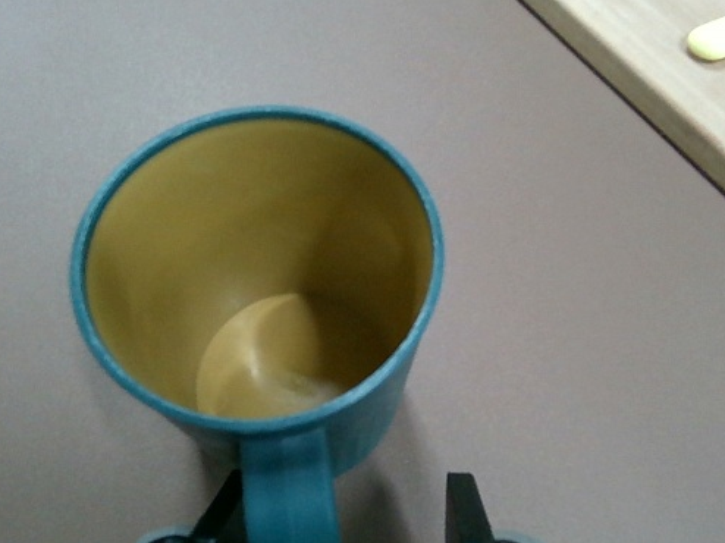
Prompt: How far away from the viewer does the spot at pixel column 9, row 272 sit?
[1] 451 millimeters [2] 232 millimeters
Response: [2] 232 millimeters

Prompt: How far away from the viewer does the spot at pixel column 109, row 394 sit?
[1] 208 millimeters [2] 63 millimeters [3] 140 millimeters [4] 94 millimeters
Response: [1] 208 millimeters

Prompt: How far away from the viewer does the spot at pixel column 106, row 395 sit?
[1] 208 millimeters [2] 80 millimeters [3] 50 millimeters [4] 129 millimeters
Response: [1] 208 millimeters

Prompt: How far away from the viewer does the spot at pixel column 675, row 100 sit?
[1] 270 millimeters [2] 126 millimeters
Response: [1] 270 millimeters

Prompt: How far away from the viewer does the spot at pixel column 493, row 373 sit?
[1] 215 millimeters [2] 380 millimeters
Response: [1] 215 millimeters

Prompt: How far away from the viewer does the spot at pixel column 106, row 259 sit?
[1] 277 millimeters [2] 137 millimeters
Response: [2] 137 millimeters

